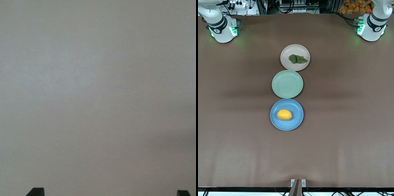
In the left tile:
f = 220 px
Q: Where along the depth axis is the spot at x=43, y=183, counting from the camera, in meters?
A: Approximately 0.649 meters
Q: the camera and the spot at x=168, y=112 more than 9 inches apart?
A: Yep
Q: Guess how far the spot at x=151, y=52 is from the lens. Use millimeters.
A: Approximately 585 millimeters
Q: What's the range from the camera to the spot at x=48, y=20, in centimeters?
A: Approximately 61.9 centimeters
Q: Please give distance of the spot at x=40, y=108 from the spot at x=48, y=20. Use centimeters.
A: Approximately 23.4 centimeters
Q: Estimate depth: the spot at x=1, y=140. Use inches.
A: Approximately 25.9 inches
